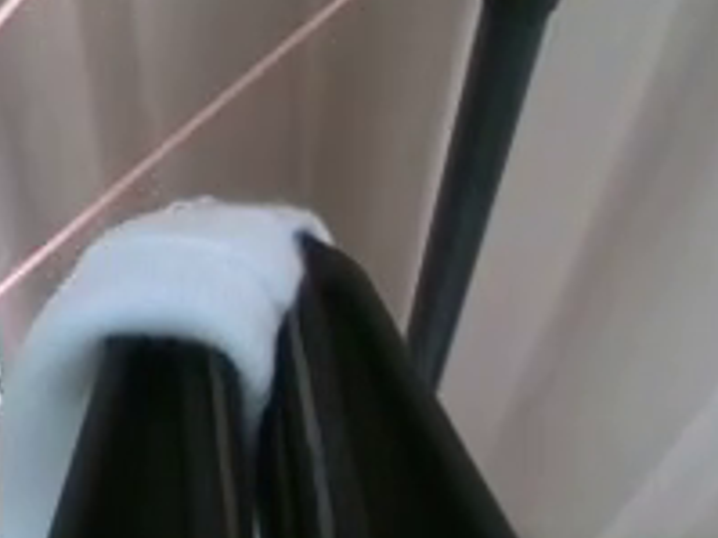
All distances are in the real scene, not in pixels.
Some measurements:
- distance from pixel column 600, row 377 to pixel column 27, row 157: 505 mm.
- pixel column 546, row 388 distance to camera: 1086 mm.
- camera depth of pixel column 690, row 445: 1043 mm.
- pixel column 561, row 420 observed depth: 1100 mm.
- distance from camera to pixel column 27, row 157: 872 mm.
